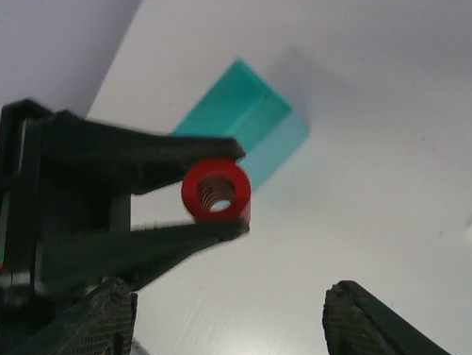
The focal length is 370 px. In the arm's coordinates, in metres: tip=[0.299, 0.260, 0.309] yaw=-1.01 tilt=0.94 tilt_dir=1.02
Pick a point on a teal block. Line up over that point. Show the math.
Teal block: at (241, 109)
Where the gripper would land: (393, 303)
Offset right in the picture ≈ -0.143 m
Offset up in the picture ≈ 0.235 m
Picture right, in the arm's axes = (cos(yaw), sin(yaw)) = (cos(-1.01), sin(-1.01)) = (0.532, -0.847)
Picture up, in the arm's axes = (-sin(yaw), cos(yaw)) = (0.847, 0.532)
Move = offset right · picture right + offset up · picture up = -0.143 · (0.532, -0.847) + 0.235 · (0.847, 0.532) = (0.123, 0.246) m
New position = tip + move = (0.299, 0.260) + (0.123, 0.246) = (0.422, 0.506) m
Distance to move = √(0.123² + 0.246²) = 0.275 m
Lined up before the move (within 0.02 m)? 0.275 ≥ 0.02, so no
